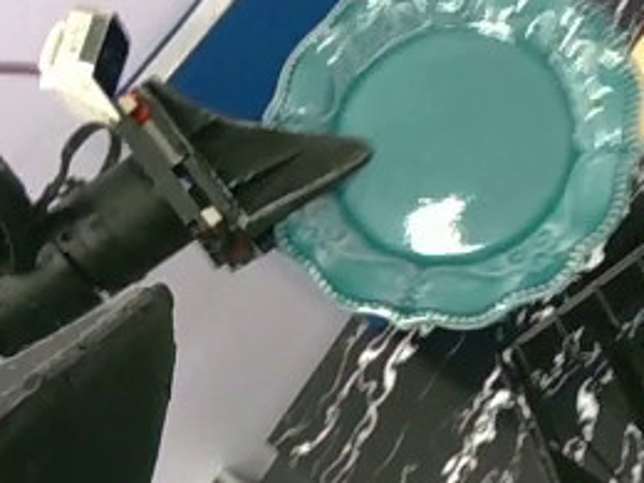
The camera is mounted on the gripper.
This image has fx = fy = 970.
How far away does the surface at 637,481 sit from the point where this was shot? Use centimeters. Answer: ~64.2 cm.
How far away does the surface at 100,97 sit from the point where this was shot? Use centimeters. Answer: ~52.5 cm.
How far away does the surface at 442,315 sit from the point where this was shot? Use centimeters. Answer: ~47.9 cm.
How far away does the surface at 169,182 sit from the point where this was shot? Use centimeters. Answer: ~49.3 cm.
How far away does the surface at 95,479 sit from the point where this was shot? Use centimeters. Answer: ~12.4 cm.
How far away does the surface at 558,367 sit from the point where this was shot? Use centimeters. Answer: ~74.4 cm.
